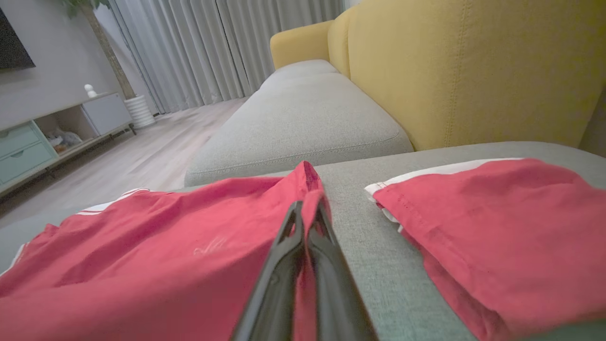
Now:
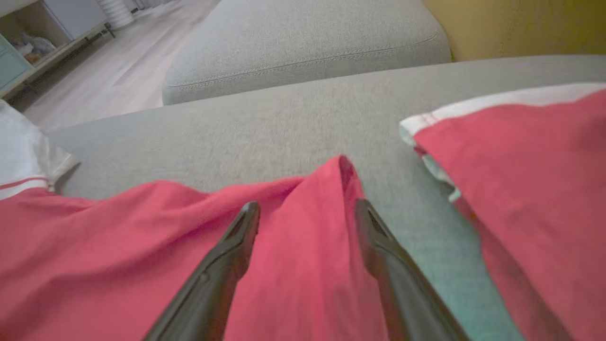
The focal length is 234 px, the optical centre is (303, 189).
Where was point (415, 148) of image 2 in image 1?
[377, 204]
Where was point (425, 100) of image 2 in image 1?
[387, 177]
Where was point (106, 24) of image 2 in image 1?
[130, 124]
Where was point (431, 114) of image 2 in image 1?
[383, 182]
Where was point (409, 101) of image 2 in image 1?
[375, 177]
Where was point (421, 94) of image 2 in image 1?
[384, 173]
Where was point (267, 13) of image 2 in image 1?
[272, 122]
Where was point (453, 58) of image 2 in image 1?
[415, 149]
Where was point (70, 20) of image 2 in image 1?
[100, 120]
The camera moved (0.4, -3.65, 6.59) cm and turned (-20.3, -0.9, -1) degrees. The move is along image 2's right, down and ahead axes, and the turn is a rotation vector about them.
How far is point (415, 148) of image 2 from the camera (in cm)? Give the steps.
Match in image 1: (377, 204)
Lens distortion: small
Without the rotation = (377, 204) rotated by (20.3, 0.9, 1) degrees = (385, 120)
Parallax in x = 385 − 415 = -30 px
Pixels from centre = 385 − 303 = 82 px
Depth = (focal length × move right − pixels from centre × move ahead) ÷ parallax = (234 × 0.4 − 82 × 6.59) ÷ (-30) = (93.6 − 540.38) ÷ (-30) = -446.78 ÷ (-30) = 14.9 cm
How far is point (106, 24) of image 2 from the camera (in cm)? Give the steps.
Match in image 1: (130, 124)
Lens distortion: too large to triangulate
Depth ≈ 219.3 cm
